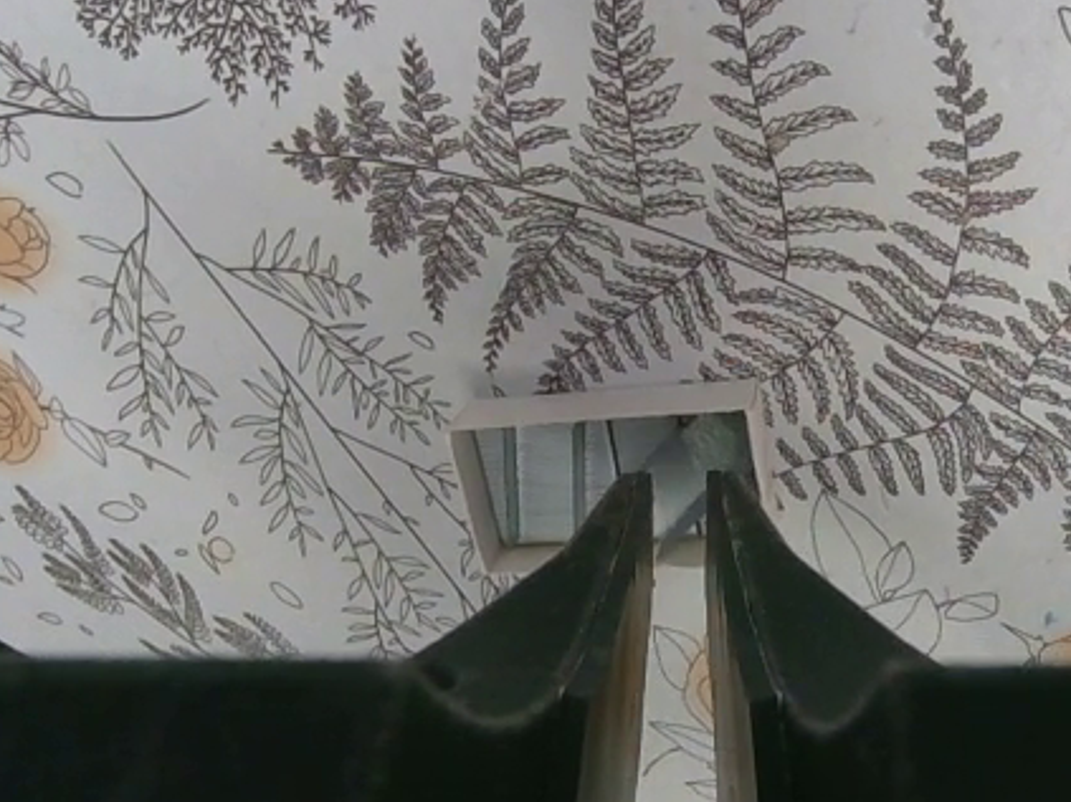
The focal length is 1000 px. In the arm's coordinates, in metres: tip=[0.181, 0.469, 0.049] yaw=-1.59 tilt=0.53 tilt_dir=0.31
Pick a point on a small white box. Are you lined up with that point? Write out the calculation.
Small white box: pixel (593, 408)
Spot straight below the gripper: (709, 422)
Offset right in the image ~ -0.020 m
Offset up in the image ~ 0.003 m
Image right, in the arm's axes = (cos(yaw), sin(yaw)) = (cos(-1.59), sin(-1.59)) = (-0.019, -1.000)
Image up, in the arm's axes = (-sin(yaw), cos(yaw)) = (1.000, -0.019)
Move = offset right * image right + offset up * image up = -0.020 * (-0.019, -1.000) + 0.003 * (1.000, -0.019) = (0.003, 0.020) m
Target = tip + move = (0.181, 0.469) + (0.003, 0.020) = (0.184, 0.489) m
Distance to move = sqrt(0.003**2 + 0.020**2) = 0.02022 m
Lined up (within 0.02 m)? 0.02022 >= 0.02, so no
